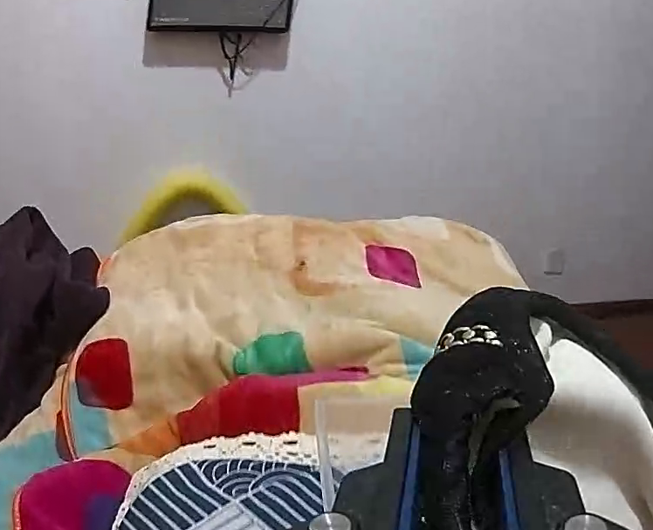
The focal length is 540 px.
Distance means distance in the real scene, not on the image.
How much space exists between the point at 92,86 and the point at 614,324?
6.694ft

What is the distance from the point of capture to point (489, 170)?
166.5 centimetres

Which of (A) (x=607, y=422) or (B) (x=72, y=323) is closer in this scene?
(A) (x=607, y=422)

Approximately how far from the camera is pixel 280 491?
32.2 centimetres

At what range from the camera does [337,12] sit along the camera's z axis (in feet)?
4.610

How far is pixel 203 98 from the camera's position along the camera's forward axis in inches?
56.40

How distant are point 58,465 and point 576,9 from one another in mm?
1817

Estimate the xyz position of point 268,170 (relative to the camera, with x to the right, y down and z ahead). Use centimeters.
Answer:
(-17.4, -27.1, 154.1)

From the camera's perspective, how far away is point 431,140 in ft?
5.232

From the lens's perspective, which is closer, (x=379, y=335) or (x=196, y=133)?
(x=379, y=335)

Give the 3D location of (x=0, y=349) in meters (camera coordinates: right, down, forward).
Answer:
(-0.416, 0.095, 0.576)

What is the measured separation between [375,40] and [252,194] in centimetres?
56.5

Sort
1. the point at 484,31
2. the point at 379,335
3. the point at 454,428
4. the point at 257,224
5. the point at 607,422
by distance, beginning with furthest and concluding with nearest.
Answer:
the point at 484,31
the point at 257,224
the point at 379,335
the point at 607,422
the point at 454,428

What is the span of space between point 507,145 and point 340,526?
1.721 meters

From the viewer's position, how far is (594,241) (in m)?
1.844

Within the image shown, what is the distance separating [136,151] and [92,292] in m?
0.868

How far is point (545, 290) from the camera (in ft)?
6.164

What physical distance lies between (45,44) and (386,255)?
1181 mm

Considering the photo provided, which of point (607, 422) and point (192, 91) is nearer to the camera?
point (607, 422)

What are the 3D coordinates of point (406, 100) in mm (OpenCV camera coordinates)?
(221, -489, 1534)

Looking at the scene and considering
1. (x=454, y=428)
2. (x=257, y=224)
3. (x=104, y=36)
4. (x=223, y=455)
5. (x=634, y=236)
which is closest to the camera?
(x=454, y=428)

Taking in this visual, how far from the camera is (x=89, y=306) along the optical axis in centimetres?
67.2

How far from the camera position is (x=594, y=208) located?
178.8 cm
